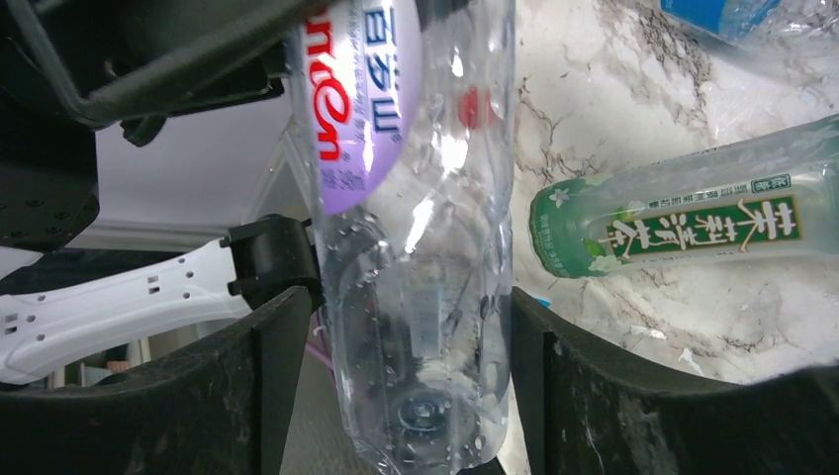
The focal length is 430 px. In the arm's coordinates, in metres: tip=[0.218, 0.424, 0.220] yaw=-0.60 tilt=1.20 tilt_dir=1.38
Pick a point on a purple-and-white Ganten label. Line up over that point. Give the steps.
Purple-and-white Ganten label: pixel (362, 47)
Spot straight below the gripper: (624, 295)
Error right in the picture: about 0.047 m (measured parallel to the ground, though from here the point appears left of the landing spot)
Error up in the picture: about 0.047 m
Picture right, in the arm's axes = (cos(yaw), sin(yaw)) = (cos(-0.60), sin(-0.60)) = (0.825, -0.565)
Picture up, in the arm's axes = (-sin(yaw), cos(yaw)) = (0.565, 0.825)
Move = error right * picture right + error up * picture up = 0.047 * (0.825, -0.565) + 0.047 * (0.565, 0.825) = (0.065, 0.012) m
Goal = tip + move = (0.218, 0.424) + (0.065, 0.012) = (0.283, 0.436) m
Length of the move = sqrt(0.065^2 + 0.012^2) = 0.066 m
Already lined up (within 0.02 m)? 0.066 >= 0.02, so no
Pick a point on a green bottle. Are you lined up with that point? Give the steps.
Green bottle: pixel (735, 202)
Spot straight below the gripper: (624, 295)
Error right in the picture: about 0.077 m
Error up in the picture: about 0.042 m
Picture right, in the arm's axes = (cos(yaw), sin(yaw)) = (cos(-0.60), sin(-0.60)) = (0.825, -0.565)
Picture up, in the arm's axes = (-sin(yaw), cos(yaw)) = (0.565, 0.825)
Move = error right * picture right + error up * picture up = 0.077 * (0.825, -0.565) + 0.042 * (0.565, 0.825) = (0.087, -0.009) m
Goal = tip + move = (0.218, 0.424) + (0.087, -0.009) = (0.305, 0.415) m
Length of the move = sqrt(0.087^2 + (-0.009)^2) = 0.087 m
Lined up (within 0.02 m)? 0.087 >= 0.02, so no
